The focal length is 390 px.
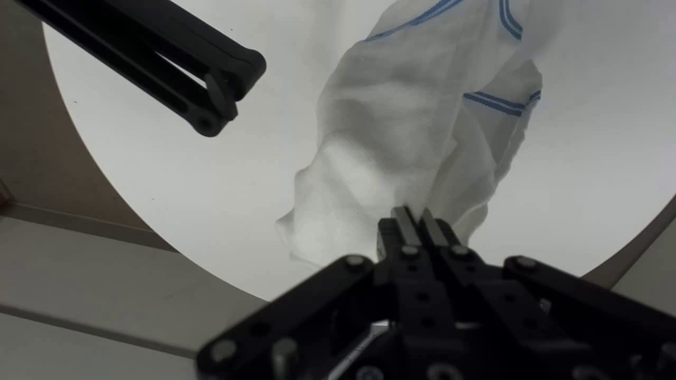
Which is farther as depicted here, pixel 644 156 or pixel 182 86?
pixel 644 156

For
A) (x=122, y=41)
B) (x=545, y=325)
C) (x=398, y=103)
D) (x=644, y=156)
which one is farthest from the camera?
(x=644, y=156)

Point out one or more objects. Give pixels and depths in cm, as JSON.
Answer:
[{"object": "towel", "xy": [391, 121], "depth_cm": 18.5}]

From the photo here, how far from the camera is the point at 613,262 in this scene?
130.7 centimetres

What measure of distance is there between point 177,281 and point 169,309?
0.149 m

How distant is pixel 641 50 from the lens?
0.418m

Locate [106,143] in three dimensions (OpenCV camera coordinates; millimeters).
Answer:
(-404, -83, 677)

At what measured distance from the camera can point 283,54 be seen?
1.675 ft

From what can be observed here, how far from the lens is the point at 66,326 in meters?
1.717

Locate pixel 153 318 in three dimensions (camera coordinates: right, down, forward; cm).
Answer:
(-84.2, 58.5, 177.6)

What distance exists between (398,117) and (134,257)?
7.033 ft

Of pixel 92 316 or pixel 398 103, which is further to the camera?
pixel 92 316

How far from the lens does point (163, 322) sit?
1.767 metres

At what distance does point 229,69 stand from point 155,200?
0.531 m

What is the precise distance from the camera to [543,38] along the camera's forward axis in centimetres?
43.2

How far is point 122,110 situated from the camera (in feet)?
2.046

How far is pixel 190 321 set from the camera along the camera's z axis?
1781 millimetres
